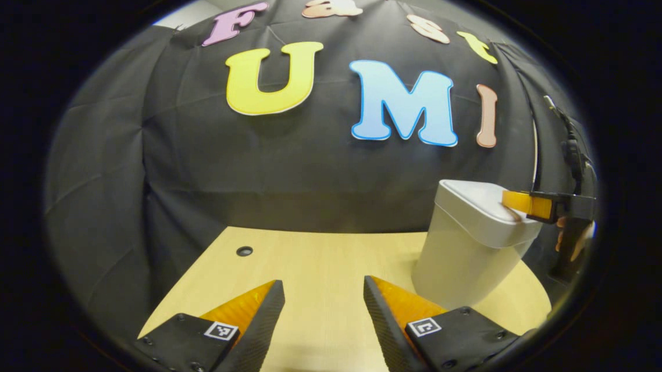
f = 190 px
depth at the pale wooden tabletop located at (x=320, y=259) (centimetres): 54.8
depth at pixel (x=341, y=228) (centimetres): 66.8
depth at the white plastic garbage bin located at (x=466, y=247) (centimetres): 24.8
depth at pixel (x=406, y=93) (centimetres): 48.8
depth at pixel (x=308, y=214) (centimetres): 65.6
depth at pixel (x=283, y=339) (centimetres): 25.4
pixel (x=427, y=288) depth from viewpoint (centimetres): 33.9
